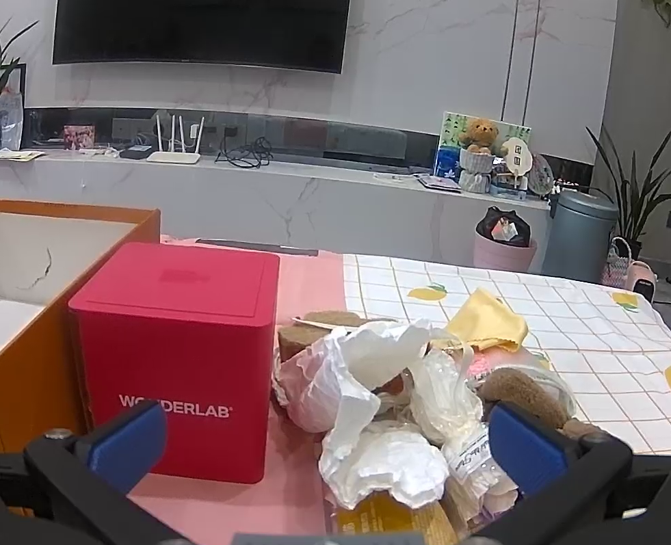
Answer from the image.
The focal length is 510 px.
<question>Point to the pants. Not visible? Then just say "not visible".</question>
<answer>not visible</answer>
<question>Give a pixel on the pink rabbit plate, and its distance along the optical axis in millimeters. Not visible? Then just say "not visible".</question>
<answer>not visible</answer>
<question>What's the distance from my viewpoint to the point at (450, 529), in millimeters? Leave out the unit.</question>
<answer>257</answer>
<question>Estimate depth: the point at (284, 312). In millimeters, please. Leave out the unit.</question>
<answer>538</answer>
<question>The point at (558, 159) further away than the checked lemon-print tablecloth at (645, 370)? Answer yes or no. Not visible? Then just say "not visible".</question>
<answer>yes</answer>
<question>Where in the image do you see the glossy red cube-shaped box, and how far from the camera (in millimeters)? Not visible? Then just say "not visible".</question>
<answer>(180, 363), 270 mm</answer>
